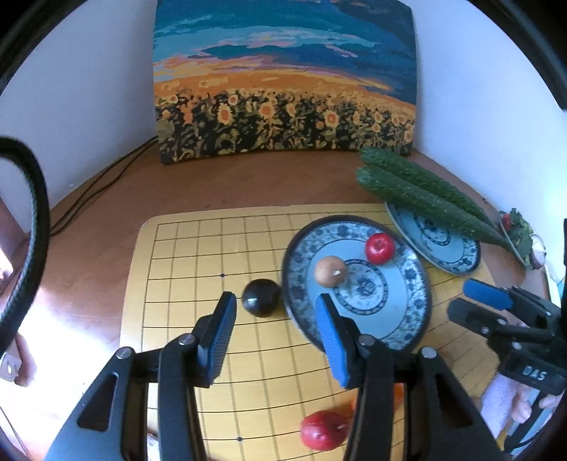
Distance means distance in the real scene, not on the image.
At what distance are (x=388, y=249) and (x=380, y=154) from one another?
0.14 meters

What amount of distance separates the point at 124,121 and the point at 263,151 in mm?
248

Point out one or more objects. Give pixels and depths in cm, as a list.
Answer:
- small red fruit (380,248): 17.5 cm
- blue-patterned plate (407,319): 15.8 cm
- tan round fruit (330,271): 16.0 cm
- sunflower painting (283,88): 26.7 cm
- dark round fruit (262,297): 14.8 cm

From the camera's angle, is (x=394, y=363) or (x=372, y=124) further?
(x=372, y=124)

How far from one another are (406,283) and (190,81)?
0.36 m

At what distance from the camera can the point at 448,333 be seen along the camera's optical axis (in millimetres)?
153

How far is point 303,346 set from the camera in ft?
0.49

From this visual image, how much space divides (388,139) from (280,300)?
385 mm

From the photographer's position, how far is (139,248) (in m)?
0.19

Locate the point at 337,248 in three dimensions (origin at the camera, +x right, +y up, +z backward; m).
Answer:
(0.061, -0.007, -0.203)

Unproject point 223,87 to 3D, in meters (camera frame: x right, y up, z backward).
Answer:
(-0.072, 0.219, -0.245)

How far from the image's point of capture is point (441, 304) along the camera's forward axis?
0.17 metres

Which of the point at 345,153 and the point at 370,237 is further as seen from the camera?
the point at 345,153

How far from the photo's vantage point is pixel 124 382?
47 mm

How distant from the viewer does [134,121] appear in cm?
26.9

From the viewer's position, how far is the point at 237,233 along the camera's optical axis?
8.28 inches

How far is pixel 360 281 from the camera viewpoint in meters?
0.18

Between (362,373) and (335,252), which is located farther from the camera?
(335,252)
